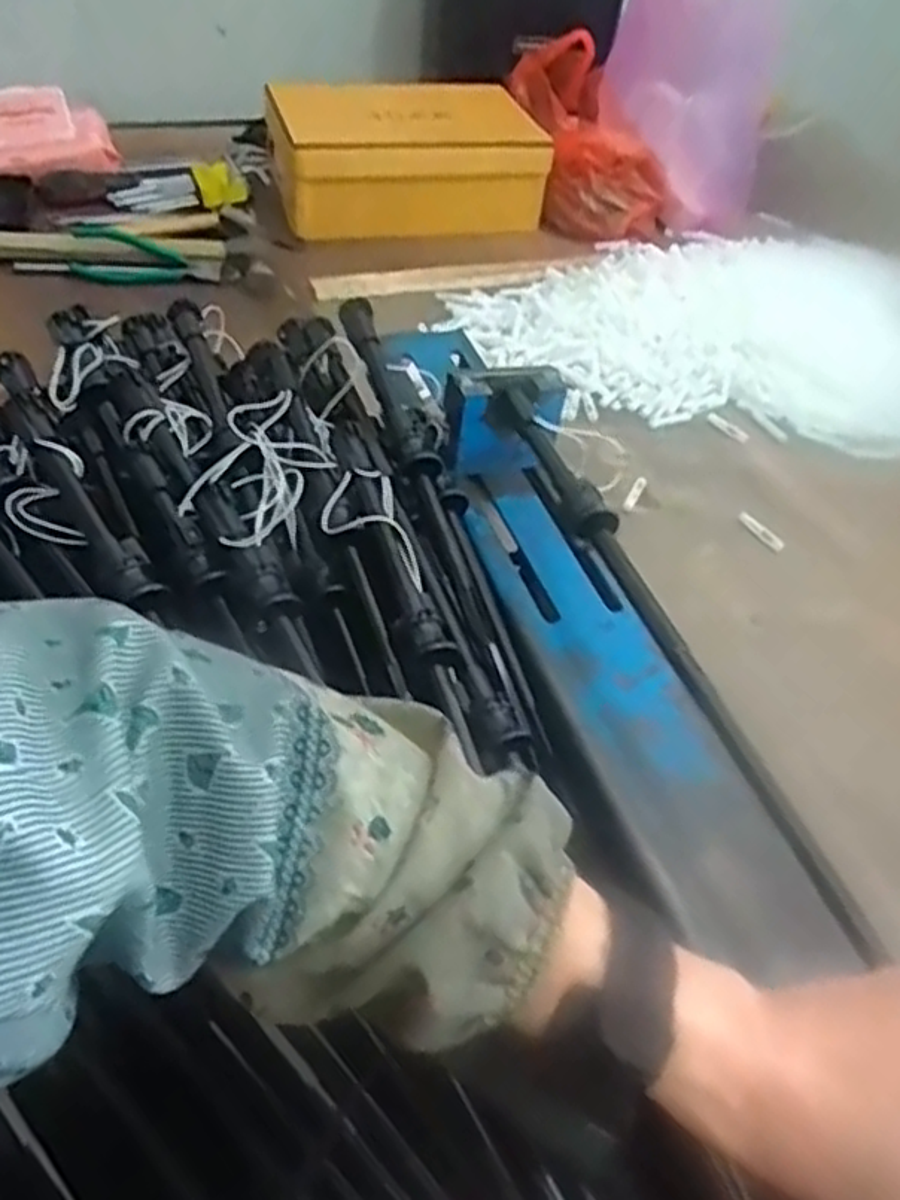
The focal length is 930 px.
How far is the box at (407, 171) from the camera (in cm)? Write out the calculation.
Opposite edges: (273, 159), (553, 159)
Actual size ≈ 30.9 cm
Size in the image = 553 − 273 = 280 px
Distance = focal length × actual size ÷ size in the image = 930 × 30.9 ÷ 280 = 102.6 cm
